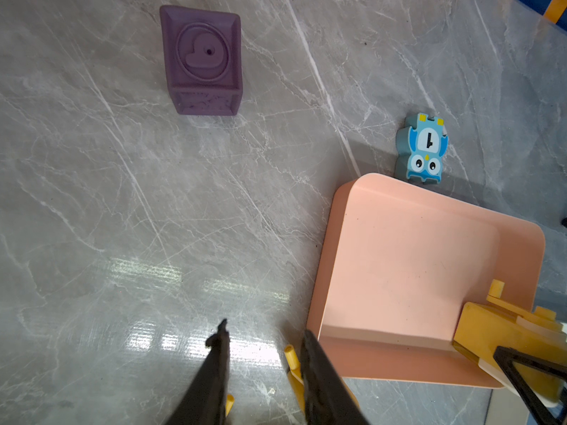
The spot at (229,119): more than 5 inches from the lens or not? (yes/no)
yes
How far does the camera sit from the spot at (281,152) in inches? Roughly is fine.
10
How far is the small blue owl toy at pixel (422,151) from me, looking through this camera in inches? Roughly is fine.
11
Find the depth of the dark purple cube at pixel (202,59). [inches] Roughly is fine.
7
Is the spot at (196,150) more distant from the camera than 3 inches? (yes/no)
yes
